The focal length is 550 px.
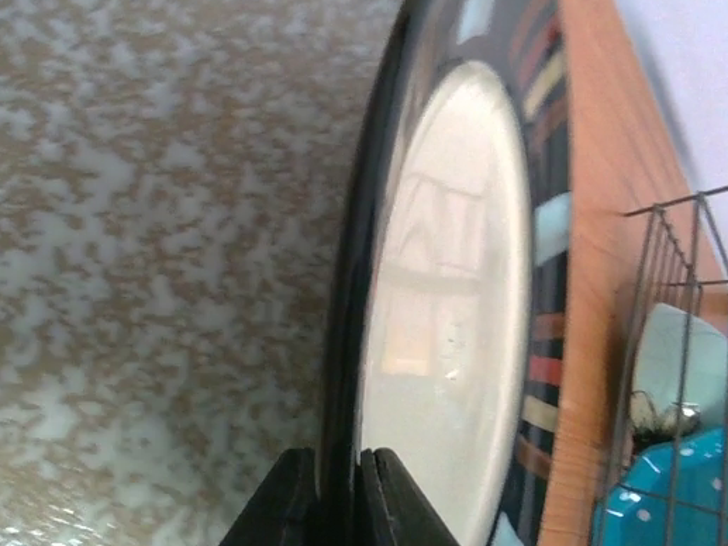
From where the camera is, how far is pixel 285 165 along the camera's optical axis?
0.497 ft

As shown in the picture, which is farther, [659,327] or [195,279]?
[659,327]

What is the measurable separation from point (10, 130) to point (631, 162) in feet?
1.50

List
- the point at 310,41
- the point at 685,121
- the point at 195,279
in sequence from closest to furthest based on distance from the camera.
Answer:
the point at 195,279
the point at 310,41
the point at 685,121

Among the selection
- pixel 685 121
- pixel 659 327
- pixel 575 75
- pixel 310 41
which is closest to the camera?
pixel 310 41

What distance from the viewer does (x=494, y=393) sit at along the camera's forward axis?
22.0 centimetres

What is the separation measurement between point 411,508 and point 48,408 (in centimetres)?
7.5

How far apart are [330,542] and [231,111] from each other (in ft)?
0.34

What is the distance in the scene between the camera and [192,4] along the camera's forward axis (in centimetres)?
12.7

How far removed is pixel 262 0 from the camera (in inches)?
5.66

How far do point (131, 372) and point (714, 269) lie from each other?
2.753 feet

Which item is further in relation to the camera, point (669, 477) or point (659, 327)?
point (659, 327)

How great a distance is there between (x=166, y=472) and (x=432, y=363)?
0.09 metres

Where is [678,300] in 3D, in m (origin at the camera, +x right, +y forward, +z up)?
(0.318, 0.576, -0.028)

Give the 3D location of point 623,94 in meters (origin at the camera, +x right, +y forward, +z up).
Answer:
(0.197, 0.434, 0.136)

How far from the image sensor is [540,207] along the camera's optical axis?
22.9 cm

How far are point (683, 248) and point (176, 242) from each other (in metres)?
0.60

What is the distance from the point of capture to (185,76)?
0.413ft

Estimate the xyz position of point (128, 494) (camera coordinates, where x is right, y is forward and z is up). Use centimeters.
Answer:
(-5.1, 11.5, -4.8)

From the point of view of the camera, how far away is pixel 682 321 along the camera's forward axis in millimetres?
407

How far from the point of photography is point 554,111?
0.712ft

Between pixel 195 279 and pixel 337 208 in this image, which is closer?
pixel 195 279

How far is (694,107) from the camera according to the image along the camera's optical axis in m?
0.52
